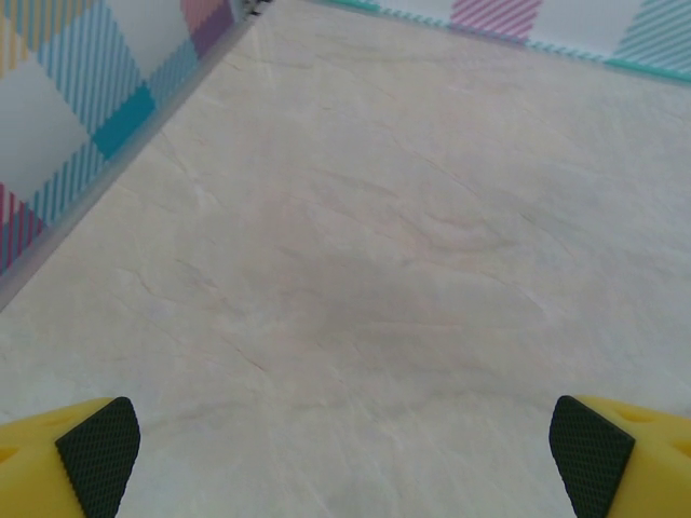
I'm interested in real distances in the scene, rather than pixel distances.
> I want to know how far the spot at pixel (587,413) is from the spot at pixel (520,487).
7.8 in
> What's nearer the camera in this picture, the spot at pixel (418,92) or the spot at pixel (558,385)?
the spot at pixel (558,385)
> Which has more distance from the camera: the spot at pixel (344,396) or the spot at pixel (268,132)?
the spot at pixel (268,132)
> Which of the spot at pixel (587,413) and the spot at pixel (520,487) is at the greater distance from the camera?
the spot at pixel (520,487)
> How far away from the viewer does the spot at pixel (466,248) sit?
12.6 in
